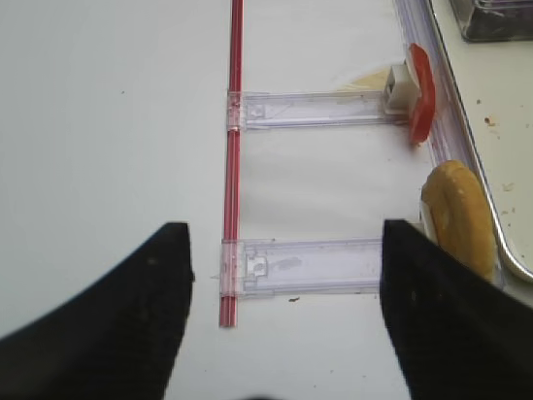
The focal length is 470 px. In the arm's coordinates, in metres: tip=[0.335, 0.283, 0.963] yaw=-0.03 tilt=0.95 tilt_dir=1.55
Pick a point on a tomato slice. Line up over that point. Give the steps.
Tomato slice: pixel (420, 108)
Going straight down, the gripper lands at: (287, 373)
Gap right in the image ≈ 0.100 m
Gap up in the image ≈ 0.168 m
Image right, in the arm's axes = (cos(yaw), sin(yaw)) = (cos(-0.03), sin(-0.03)) = (1.000, -0.030)
Image up, in the arm's axes = (-sin(yaw), cos(yaw)) = (0.030, 1.000)
Move = gap right × image right + gap up × image up = 0.100 × (1.000, -0.030) + 0.168 × (0.030, 1.000) = (0.105, 0.165) m
New position = tip + move = (0.335, 0.283) + (0.105, 0.165) = (0.440, 0.448) m
Length of the move = √(0.105² + 0.165²) = 0.196 m
Already lined up (within 0.02 m)? 0.196 ≥ 0.02, so no
